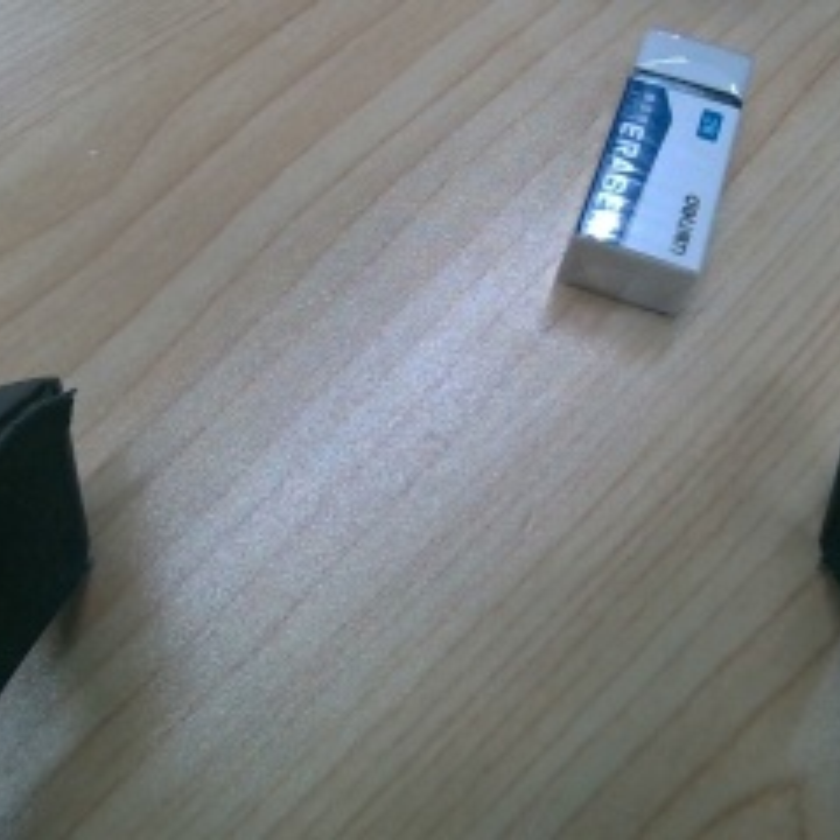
| width of the white eraser at (x=659, y=166) | 0.7 inches |
